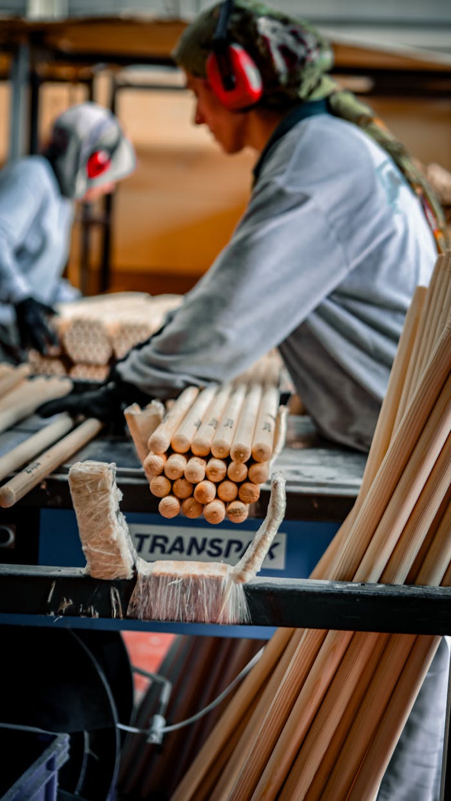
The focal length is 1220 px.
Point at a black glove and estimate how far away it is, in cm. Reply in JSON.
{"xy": [98, 403], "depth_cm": 171.1}
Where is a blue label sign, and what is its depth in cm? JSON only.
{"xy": [201, 544], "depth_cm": 157.1}
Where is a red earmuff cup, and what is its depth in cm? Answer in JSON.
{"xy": [241, 77], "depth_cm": 176.0}
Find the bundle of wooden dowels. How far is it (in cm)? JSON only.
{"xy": [213, 446], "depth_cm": 138.8}
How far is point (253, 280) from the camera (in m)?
1.62
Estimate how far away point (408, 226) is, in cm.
172.0
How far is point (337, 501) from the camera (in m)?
1.54
